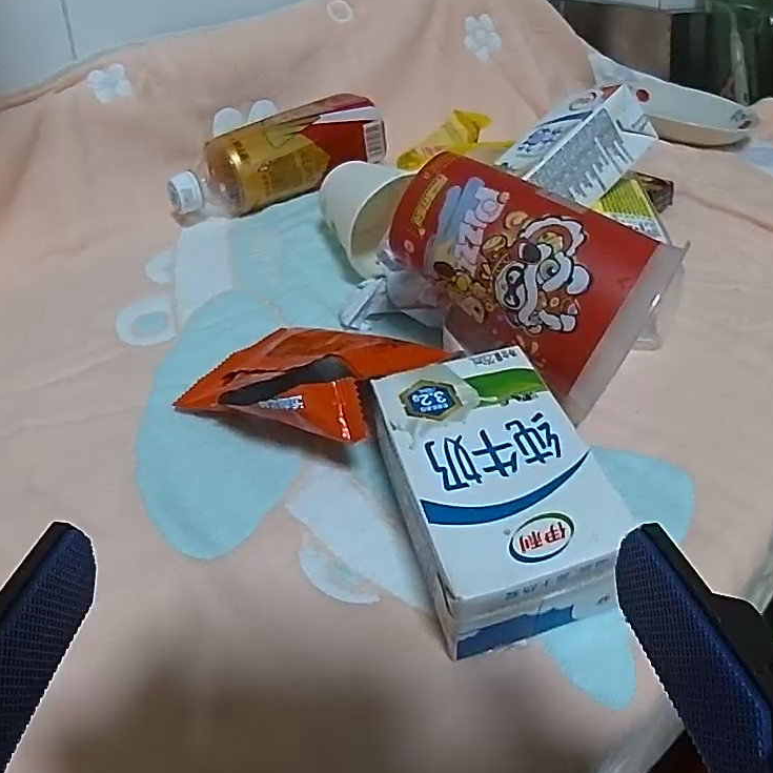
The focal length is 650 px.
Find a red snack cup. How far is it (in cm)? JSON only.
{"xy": [534, 272], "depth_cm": 24.2}
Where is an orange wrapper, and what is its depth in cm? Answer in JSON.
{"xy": [300, 377], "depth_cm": 26.1}
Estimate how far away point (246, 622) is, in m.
0.212
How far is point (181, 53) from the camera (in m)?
0.492
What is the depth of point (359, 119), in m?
0.501
